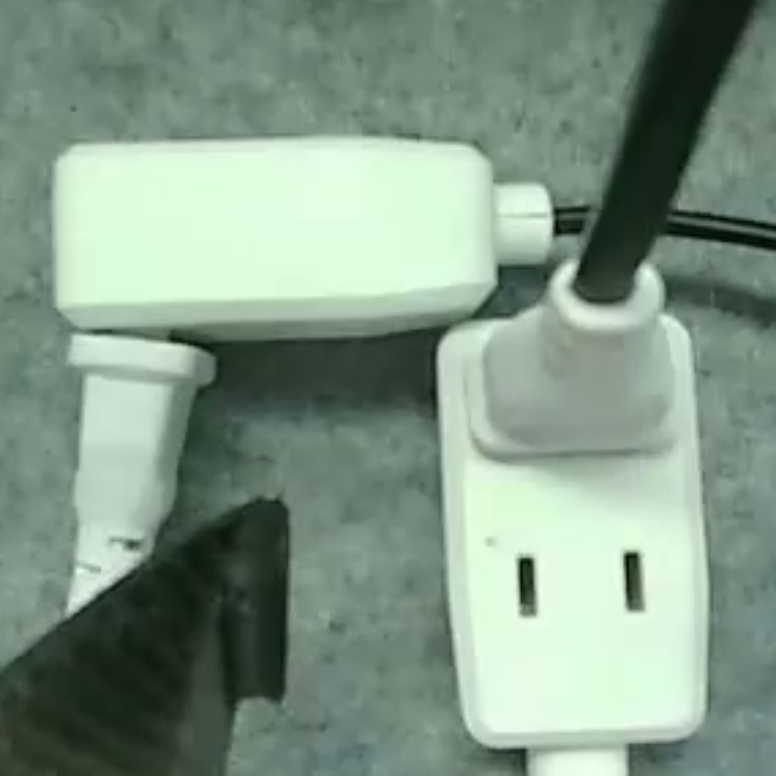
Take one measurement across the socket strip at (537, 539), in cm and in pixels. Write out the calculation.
Real size ~ 2.9 cm
Opposite edges: (444, 545), (702, 530)
Size in pixels = sqrt((702 - 444)**2 + (545 - 530)**2) = 258 px
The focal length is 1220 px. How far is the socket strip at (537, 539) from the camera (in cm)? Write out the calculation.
Depth = focal length * real size / size in pixels = 1220 * 2.9 / 258 = 13.7 cm
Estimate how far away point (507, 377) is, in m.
0.127
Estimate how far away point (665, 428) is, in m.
0.134
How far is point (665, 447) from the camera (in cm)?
13.7
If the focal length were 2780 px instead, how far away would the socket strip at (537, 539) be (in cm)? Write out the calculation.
Depth = focal length * real size / size in pixels = 2780 * 2.9 / 258 = 31.2 cm
